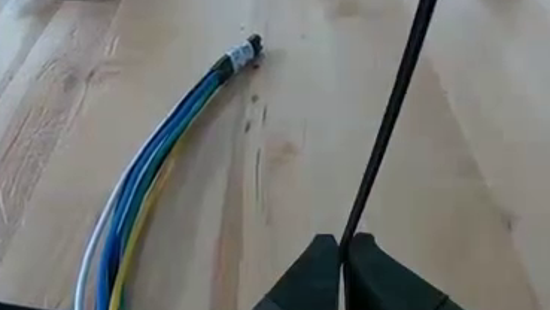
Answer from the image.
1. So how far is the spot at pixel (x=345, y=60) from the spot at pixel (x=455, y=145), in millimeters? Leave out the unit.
78
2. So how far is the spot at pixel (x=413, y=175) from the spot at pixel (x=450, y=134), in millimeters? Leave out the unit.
28
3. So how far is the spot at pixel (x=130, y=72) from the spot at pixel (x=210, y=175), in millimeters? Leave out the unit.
98
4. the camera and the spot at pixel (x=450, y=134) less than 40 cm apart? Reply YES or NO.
YES
